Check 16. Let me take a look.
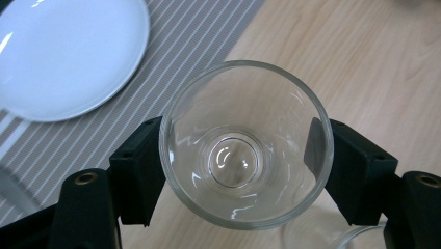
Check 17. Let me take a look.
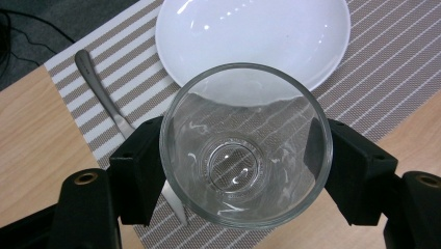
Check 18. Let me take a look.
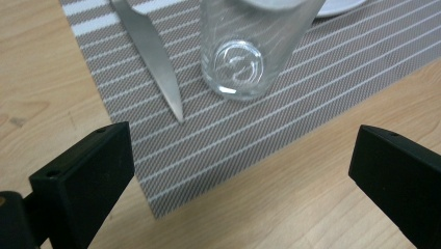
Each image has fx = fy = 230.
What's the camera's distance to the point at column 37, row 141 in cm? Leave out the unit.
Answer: 14.6
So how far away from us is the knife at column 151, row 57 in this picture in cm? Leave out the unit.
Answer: 17.0
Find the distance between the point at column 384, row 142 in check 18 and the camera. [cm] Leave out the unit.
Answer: 7.4
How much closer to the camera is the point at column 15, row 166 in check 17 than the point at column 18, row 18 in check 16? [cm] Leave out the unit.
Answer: 4.5
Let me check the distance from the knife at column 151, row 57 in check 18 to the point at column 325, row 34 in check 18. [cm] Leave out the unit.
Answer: 14.9
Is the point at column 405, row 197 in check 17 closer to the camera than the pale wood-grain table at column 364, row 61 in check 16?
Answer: Yes.
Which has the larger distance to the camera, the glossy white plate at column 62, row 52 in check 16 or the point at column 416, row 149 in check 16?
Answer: glossy white plate at column 62, row 52 in check 16
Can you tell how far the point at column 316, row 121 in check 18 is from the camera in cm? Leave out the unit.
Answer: 16.7
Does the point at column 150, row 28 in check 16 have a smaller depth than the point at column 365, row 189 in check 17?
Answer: No.
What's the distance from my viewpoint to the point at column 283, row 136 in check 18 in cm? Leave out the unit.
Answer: 16.1
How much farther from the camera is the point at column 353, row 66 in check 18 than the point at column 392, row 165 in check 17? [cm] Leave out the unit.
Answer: 11.6
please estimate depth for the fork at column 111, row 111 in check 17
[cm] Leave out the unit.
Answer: 23.5
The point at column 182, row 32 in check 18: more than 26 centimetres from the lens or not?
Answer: No.
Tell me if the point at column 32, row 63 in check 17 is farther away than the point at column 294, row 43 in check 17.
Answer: Yes.
